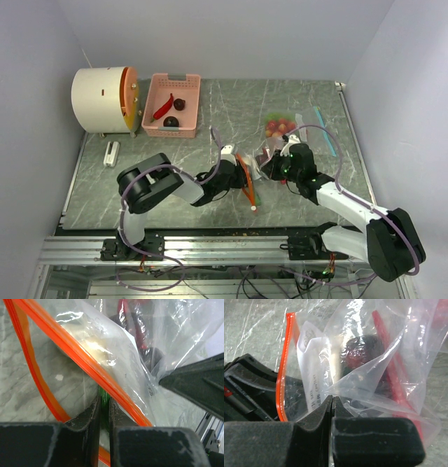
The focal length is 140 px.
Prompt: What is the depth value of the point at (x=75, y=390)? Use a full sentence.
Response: From the viewpoint of this photo, the point at (x=75, y=390) is 148 mm away.

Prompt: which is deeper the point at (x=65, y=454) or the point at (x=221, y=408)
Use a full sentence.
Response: Of the point at (x=65, y=454) and the point at (x=221, y=408), the camera is farther from the point at (x=221, y=408).

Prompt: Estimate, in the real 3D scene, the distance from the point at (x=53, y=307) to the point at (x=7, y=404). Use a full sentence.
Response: A straight line from the point at (x=53, y=307) to the point at (x=7, y=404) would be 101 mm long.

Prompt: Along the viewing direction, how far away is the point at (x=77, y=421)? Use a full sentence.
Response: Relative to the camera, the point at (x=77, y=421) sits at a depth of 79 mm.

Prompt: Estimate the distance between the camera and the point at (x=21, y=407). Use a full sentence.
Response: The camera depth at the point at (x=21, y=407) is 116 mm.

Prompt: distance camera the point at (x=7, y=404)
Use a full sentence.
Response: Looking through the camera, the point at (x=7, y=404) is about 110 mm away.

